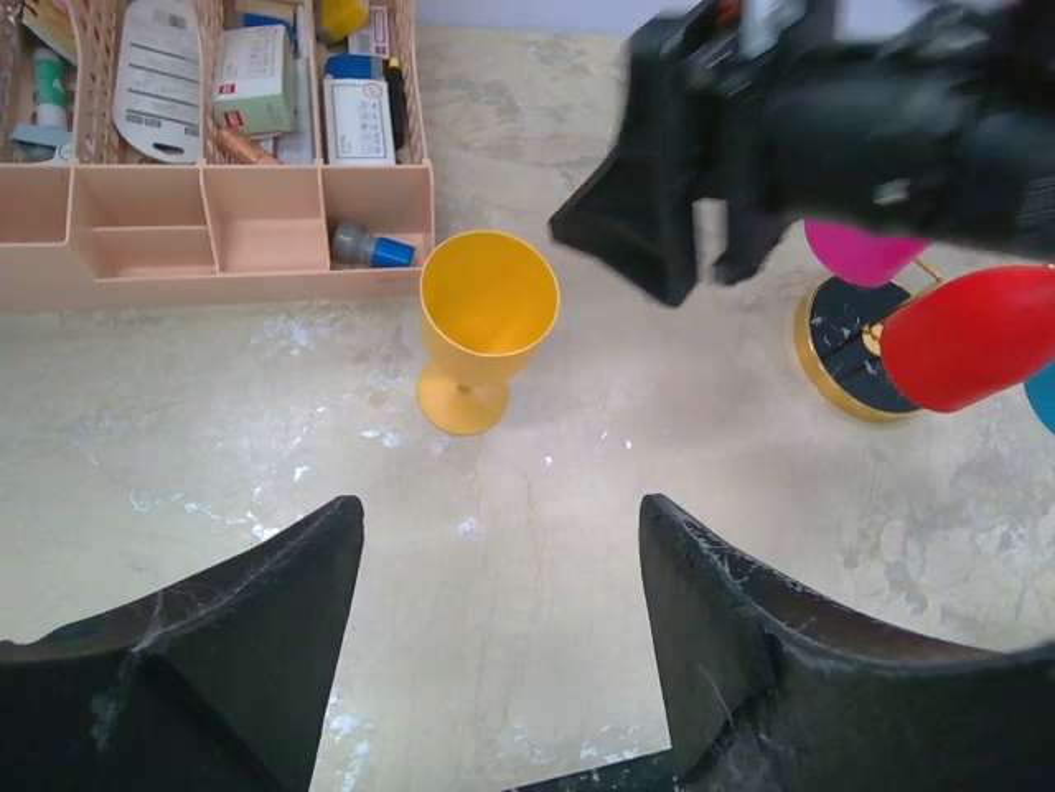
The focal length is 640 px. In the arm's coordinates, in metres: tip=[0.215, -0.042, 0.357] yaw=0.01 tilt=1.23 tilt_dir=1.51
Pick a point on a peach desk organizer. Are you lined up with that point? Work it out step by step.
Peach desk organizer: pixel (111, 230)
Going straight down, the gripper lands at: (427, 616)
Gap right in the image ≈ -0.242 m
Gap up in the image ≈ 0.248 m
Image right, in the arm's axes = (cos(yaw), sin(yaw)) = (cos(0.01), sin(0.01)) = (1.000, 0.010)
Image up, in the arm's axes = (-sin(yaw), cos(yaw)) = (-0.010, 1.000)
Move = gap right · image right + gap up · image up = -0.242 · (1.000, 0.010) + 0.248 · (-0.010, 1.000) = (-0.244, 0.246) m
Target = tip + move = (0.215, -0.042) + (-0.244, 0.246) = (-0.029, 0.204) m
Distance to move = √((-0.244)² + 0.246²) = 0.346 m
Lined up (within 0.02 m)? 0.346 ≥ 0.02, so no
